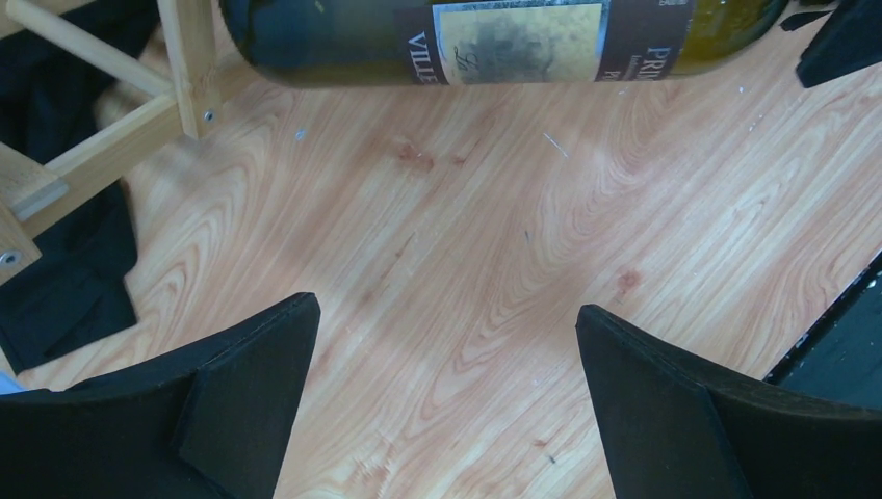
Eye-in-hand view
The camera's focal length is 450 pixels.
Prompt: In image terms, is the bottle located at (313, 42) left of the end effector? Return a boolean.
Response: true

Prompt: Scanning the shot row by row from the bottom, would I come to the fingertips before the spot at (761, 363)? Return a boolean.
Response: false

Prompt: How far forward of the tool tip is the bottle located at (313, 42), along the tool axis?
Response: 8.3cm

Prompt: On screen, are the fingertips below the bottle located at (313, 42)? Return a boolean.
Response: true

